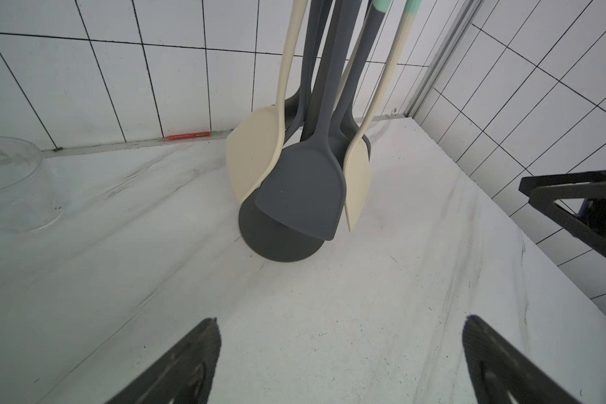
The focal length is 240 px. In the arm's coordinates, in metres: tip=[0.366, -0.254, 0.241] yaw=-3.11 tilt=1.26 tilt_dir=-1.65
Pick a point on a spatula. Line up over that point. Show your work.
Spatula: at (353, 205)
Going straight down, the gripper lands at: (264, 395)
Error right in the picture: about 0.060 m
Error up in the picture: about 0.161 m
Picture right, in the arm's axes = (cos(yaw), sin(yaw)) = (cos(-3.11), sin(-3.11)) = (-1.000, -0.032)
Picture up, in the arm's axes = (-sin(yaw), cos(yaw)) = (0.032, -1.000)
Move = error right * picture right + error up * picture up = 0.060 * (-1.000, -0.032) + 0.161 * (0.032, -1.000) = (-0.055, -0.163) m
Goal = tip + move = (0.366, -0.254) + (-0.055, -0.163) = (0.311, -0.417) m
Distance to move = sqrt((-0.055)^2 + (-0.163)^2) = 0.172 m
Lined up already (within 0.02 m)? 0.172 >= 0.02, so no
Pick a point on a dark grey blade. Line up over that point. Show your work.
Dark grey blade: at (300, 197)
Going straight down, the gripper lands at: (264, 395)
Error right in the picture: about -0.005 m (measured parallel to the ground, though from here the point appears right of the landing spot)
Error up in the picture: about 0.146 m
Picture right, in the arm's axes = (cos(yaw), sin(yaw)) = (cos(-3.11), sin(-3.11)) = (-1.000, -0.032)
Picture up, in the arm's axes = (-sin(yaw), cos(yaw)) = (0.032, -1.000)
Move = error right * picture right + error up * picture up = -0.005 * (-1.000, -0.032) + 0.146 * (0.032, -1.000) = (0.010, -0.146) m
Goal = tip + move = (0.366, -0.254) + (0.010, -0.146) = (0.376, -0.400) m
Distance to move = sqrt(0.010^2 + (-0.146)^2) = 0.146 m
Lined up already (within 0.02 m)? 0.146 >= 0.02, so no
